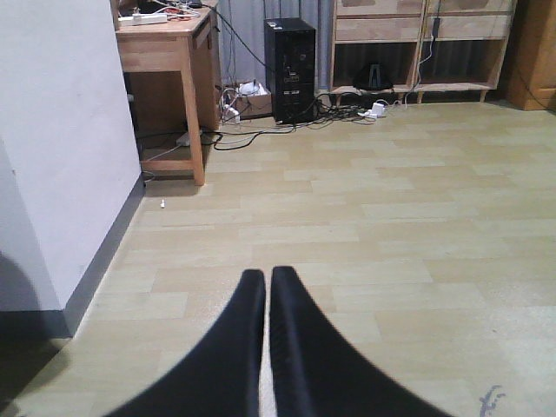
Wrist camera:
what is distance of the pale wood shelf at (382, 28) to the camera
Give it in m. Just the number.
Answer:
2.6
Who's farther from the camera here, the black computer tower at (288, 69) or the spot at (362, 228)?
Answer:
black computer tower at (288, 69)
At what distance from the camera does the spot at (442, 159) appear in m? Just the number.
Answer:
2.3
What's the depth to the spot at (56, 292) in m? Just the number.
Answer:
1.2
